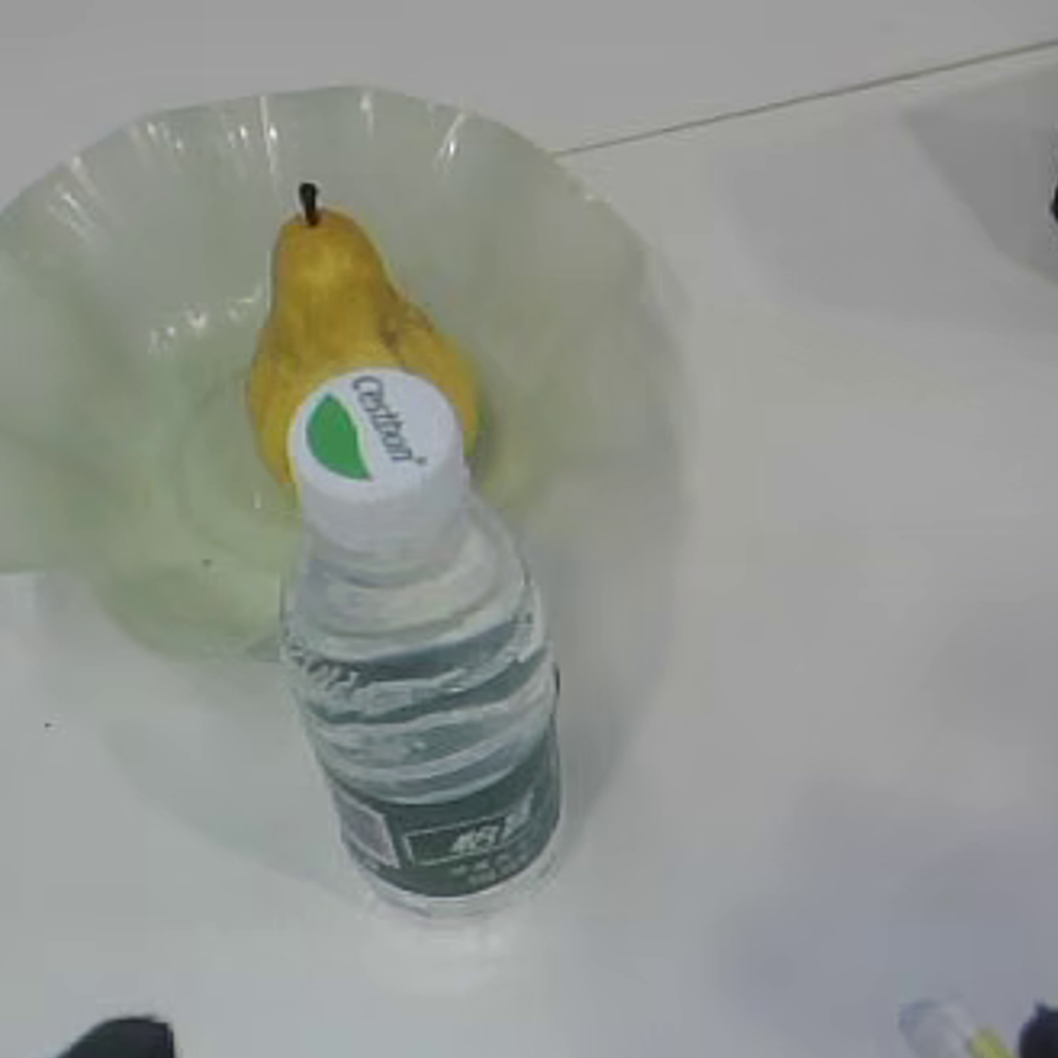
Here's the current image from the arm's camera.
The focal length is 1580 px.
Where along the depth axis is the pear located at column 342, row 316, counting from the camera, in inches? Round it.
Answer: 17
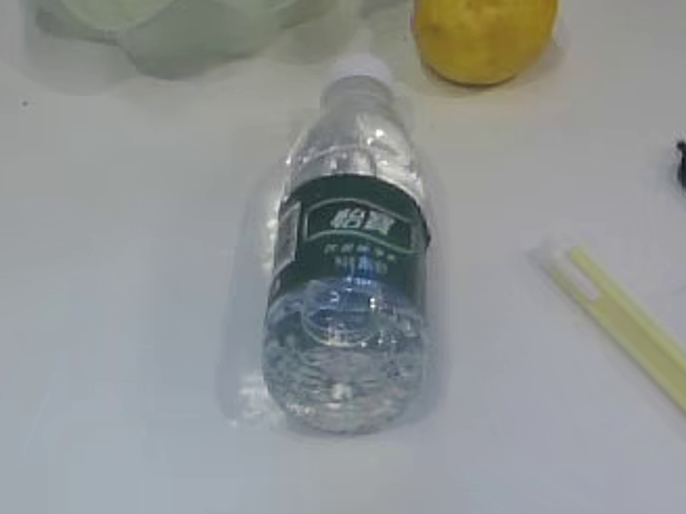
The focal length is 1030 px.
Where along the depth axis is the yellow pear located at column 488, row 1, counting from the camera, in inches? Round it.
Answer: 18
